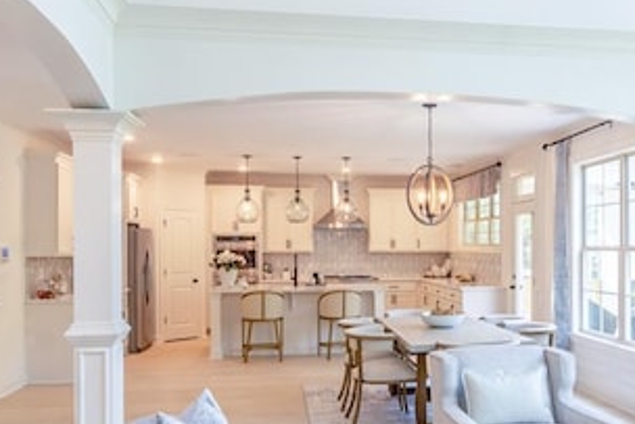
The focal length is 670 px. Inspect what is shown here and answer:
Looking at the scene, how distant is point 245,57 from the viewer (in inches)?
155

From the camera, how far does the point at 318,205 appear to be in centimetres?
1091

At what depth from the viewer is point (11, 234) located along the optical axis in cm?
711

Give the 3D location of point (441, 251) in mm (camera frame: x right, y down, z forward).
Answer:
(2067, 660, 10834)

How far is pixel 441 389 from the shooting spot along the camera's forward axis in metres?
3.61

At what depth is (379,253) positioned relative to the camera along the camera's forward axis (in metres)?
11.0

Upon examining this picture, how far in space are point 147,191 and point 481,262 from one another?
5005 mm

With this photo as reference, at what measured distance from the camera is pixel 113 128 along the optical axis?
386cm

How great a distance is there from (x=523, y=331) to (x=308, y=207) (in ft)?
17.4

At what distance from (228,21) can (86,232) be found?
1.39 meters

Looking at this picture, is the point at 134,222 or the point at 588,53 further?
the point at 134,222

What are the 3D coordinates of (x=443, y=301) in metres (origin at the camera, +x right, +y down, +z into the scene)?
(1.81, 1.28, 9.32)

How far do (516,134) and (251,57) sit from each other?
3757 mm

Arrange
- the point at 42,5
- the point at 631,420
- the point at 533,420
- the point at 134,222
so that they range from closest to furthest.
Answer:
the point at 42,5 < the point at 533,420 < the point at 631,420 < the point at 134,222

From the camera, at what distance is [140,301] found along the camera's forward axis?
30.5ft

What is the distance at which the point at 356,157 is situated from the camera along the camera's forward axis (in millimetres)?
8867

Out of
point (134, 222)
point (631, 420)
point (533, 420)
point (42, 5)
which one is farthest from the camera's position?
point (134, 222)

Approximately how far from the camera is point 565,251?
20.9 feet

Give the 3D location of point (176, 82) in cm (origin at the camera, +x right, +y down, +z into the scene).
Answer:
(-76, -71, 391)

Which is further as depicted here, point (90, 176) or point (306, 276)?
point (306, 276)

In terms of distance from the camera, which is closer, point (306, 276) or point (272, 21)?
point (272, 21)

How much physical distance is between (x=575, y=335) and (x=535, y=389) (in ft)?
10.3

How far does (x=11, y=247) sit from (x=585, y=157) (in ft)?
18.7
